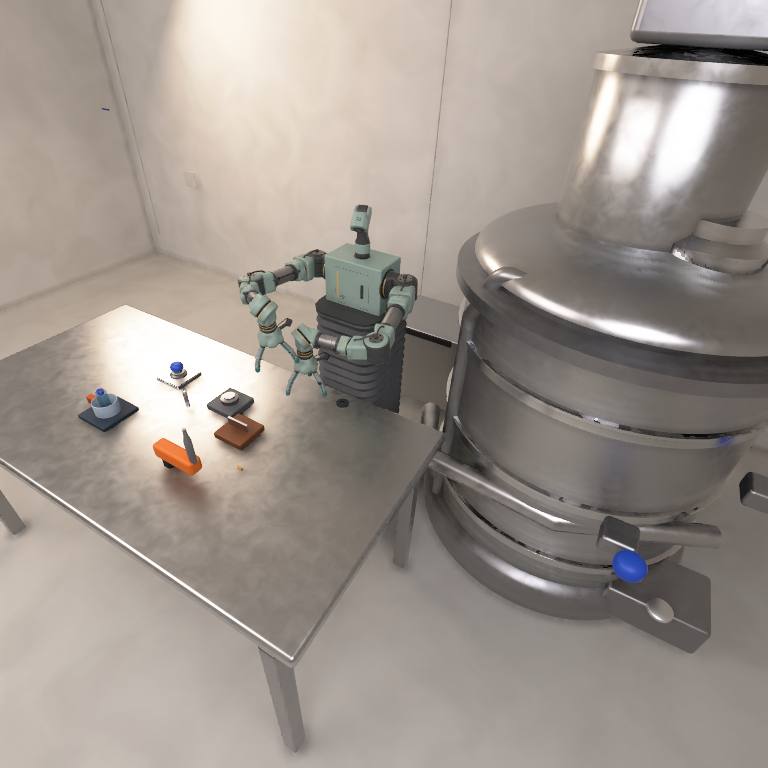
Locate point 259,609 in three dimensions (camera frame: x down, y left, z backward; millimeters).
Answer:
(591, 326, -1213)

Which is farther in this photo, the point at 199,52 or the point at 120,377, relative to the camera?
the point at 199,52

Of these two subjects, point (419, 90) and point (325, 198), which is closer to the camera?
point (419, 90)

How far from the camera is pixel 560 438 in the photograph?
63.33 inches

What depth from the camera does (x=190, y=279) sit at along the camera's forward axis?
457.8 centimetres

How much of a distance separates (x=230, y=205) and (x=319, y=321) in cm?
280.5

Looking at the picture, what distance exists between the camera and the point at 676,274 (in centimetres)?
140.6

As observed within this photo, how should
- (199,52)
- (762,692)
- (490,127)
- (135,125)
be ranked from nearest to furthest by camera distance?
1. (762,692)
2. (490,127)
3. (199,52)
4. (135,125)

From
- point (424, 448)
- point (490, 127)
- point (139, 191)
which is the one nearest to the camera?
point (424, 448)

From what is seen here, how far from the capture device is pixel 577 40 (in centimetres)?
240.3

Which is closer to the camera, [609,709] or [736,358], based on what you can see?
[736,358]

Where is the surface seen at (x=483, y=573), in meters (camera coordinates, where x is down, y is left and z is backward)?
(0.882, -0.463, -2.153)

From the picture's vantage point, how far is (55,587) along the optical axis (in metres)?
2.089

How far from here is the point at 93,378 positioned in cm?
193.6

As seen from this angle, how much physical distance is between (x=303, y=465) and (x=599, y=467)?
1.027 meters

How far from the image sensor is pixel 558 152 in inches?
106.58

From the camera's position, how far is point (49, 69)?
3.692 metres

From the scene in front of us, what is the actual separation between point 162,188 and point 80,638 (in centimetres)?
403.9

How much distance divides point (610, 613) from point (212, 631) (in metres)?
1.732

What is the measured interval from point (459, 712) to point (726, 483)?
1380 mm

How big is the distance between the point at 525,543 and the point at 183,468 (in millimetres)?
1401

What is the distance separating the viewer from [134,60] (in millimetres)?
3876

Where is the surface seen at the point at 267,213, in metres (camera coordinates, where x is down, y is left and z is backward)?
(-1.484, 1.014, -4.026)
